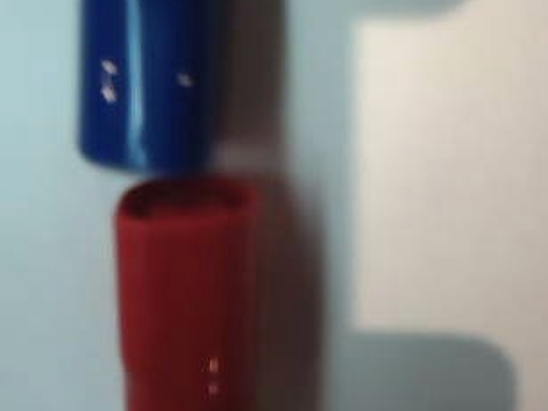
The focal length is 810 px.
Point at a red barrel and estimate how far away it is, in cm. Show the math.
Pixel: (187, 230)
Opposite edges: (121, 329), (255, 329)
Apparent span = 255 - 121 = 134 px
Actual span ≈ 1.4 cm
Depth = focal length * actual span / apparent span = 810 * 1.4 / 134 = 8.5 cm
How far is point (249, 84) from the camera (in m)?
0.091
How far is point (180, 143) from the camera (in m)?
0.082
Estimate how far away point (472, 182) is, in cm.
9.3
